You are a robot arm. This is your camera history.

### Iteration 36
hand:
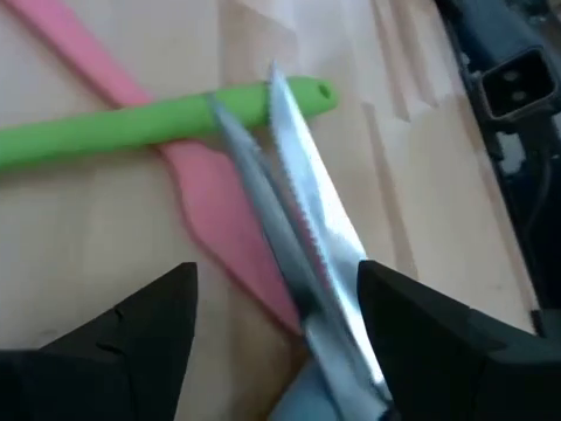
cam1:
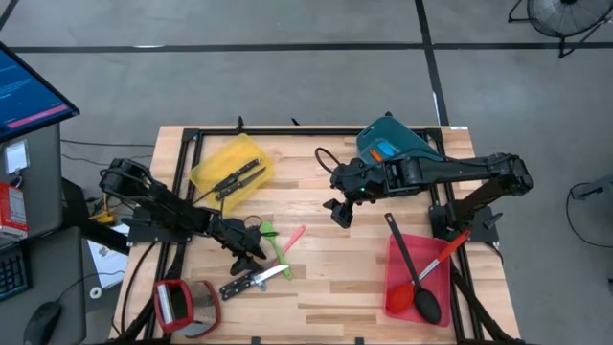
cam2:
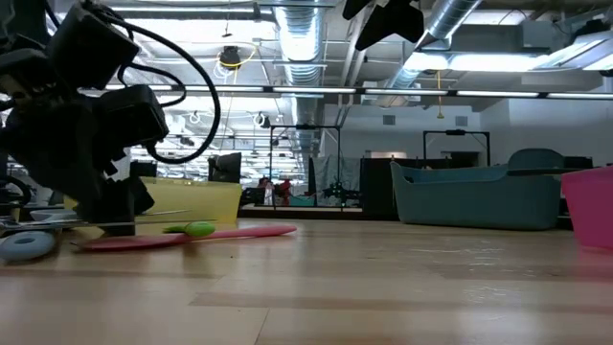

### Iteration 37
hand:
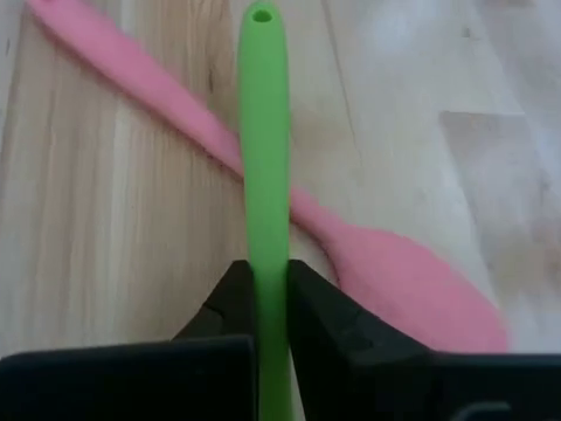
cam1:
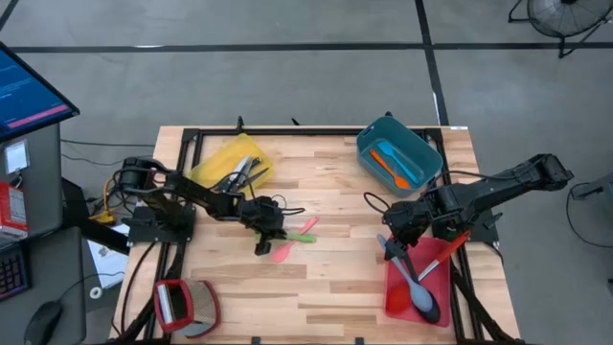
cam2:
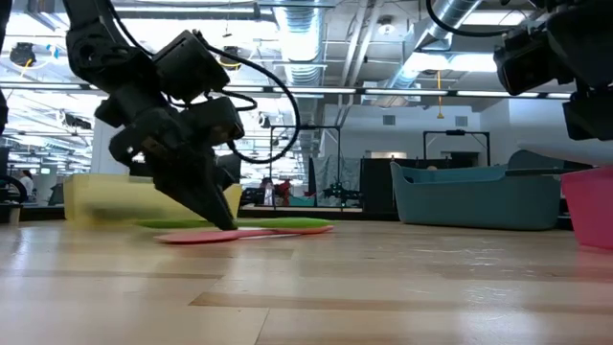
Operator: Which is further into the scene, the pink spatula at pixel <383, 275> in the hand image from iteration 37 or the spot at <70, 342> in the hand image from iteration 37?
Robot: pink spatula at pixel <383, 275> in the hand image from iteration 37
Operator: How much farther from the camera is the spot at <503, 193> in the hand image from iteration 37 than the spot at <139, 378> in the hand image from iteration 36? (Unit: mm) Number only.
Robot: 96
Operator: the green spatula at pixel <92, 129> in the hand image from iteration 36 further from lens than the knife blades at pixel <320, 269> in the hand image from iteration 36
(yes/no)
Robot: No
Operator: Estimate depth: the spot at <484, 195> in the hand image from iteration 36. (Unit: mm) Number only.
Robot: 263
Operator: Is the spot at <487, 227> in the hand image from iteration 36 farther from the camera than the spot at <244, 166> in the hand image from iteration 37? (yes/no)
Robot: Yes
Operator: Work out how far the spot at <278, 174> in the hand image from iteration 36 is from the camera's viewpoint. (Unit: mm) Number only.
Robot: 135
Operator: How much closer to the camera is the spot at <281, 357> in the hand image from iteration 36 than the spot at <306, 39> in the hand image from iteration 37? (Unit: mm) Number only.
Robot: 44
